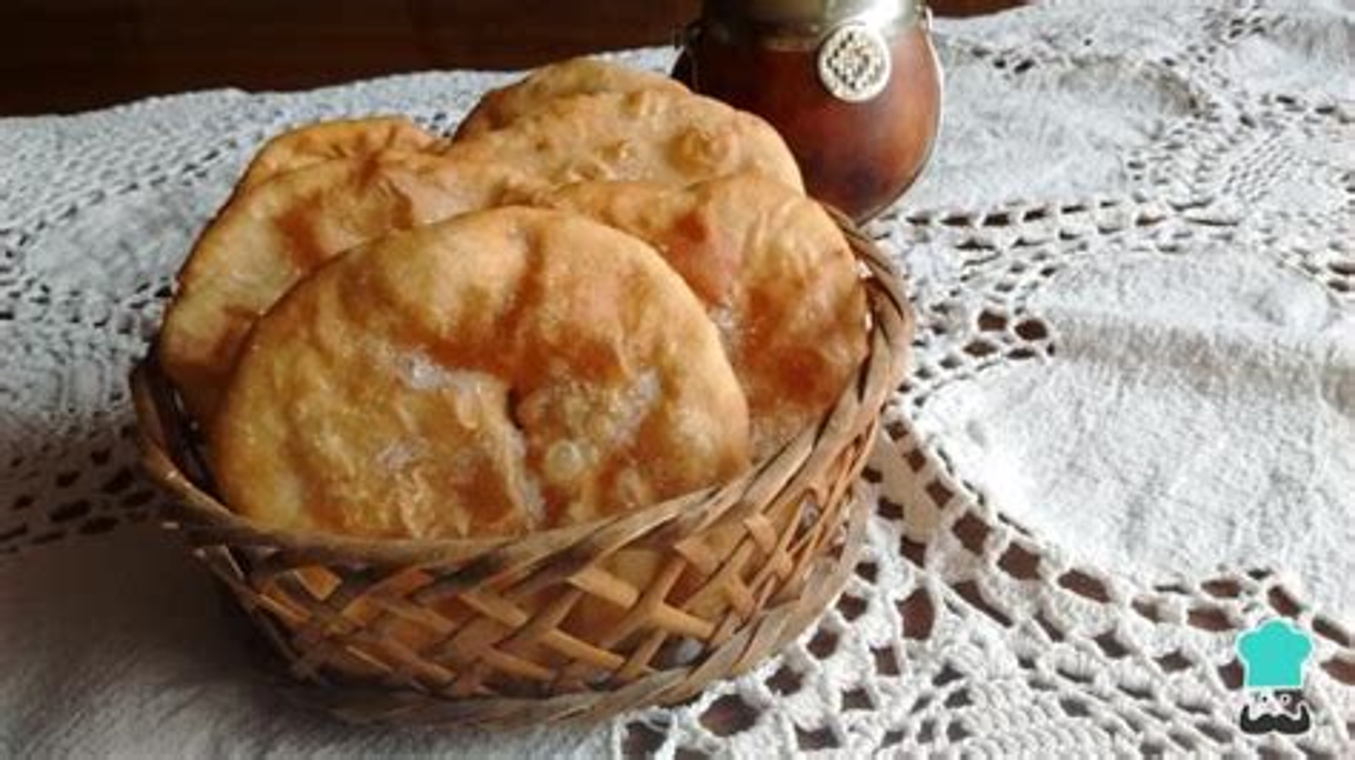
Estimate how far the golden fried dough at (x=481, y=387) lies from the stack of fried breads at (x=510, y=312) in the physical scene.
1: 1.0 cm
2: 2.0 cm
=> 2: 2.0 cm
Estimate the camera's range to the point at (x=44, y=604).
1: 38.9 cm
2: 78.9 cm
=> 2: 78.9 cm
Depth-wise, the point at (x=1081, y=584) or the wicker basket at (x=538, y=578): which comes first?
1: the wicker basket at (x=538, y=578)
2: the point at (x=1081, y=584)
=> 1: the wicker basket at (x=538, y=578)
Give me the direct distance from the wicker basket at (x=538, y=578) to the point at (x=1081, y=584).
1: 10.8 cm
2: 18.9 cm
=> 2: 18.9 cm
